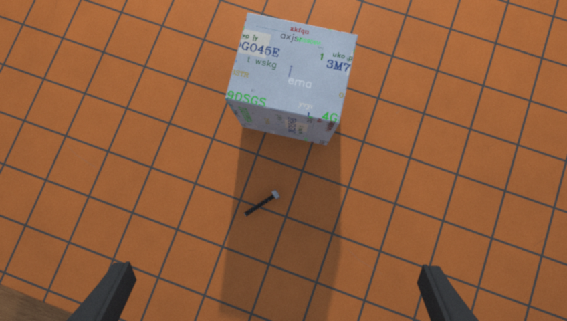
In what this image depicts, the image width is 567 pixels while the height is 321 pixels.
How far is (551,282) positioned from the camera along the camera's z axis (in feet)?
0.96

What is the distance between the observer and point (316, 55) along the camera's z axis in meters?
0.24

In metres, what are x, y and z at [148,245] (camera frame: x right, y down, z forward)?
(-0.123, 0.078, 0.307)

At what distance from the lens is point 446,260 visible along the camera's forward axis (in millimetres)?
299

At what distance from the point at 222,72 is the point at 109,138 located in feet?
0.41

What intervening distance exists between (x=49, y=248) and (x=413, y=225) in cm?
33.5

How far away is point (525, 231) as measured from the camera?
11.83 inches

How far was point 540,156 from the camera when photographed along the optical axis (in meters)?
0.31

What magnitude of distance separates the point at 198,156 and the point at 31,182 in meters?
0.16

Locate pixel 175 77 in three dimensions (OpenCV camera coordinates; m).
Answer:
(-0.106, -0.081, 0.328)

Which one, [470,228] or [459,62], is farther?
[459,62]

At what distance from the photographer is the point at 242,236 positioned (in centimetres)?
30.6

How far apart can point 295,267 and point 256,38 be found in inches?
7.72

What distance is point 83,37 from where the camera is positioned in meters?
0.34

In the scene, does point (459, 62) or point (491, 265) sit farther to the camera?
point (459, 62)

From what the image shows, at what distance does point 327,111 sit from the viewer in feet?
0.76
